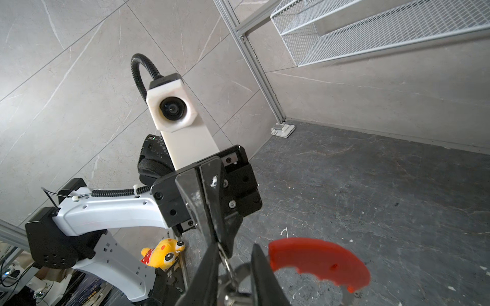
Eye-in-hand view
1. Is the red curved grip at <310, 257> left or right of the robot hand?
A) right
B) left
A
